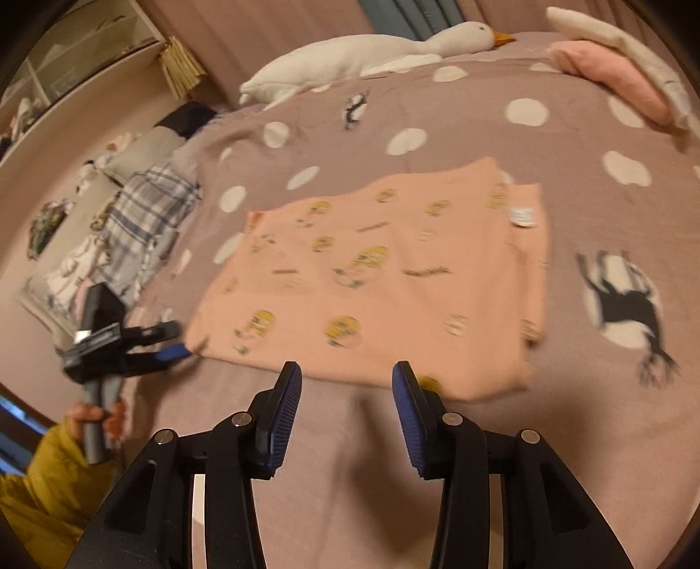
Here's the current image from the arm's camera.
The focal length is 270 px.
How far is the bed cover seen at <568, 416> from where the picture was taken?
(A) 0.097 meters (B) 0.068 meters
A
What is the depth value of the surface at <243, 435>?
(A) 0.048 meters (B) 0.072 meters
B
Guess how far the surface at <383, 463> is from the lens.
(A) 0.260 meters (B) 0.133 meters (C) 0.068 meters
B
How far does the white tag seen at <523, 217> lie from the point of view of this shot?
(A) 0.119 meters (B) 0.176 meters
B
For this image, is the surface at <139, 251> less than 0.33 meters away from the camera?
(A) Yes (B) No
B
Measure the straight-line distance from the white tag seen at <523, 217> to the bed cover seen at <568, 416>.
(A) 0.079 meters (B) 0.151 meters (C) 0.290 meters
B
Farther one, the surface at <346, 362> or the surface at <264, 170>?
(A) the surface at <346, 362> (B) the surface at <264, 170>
B
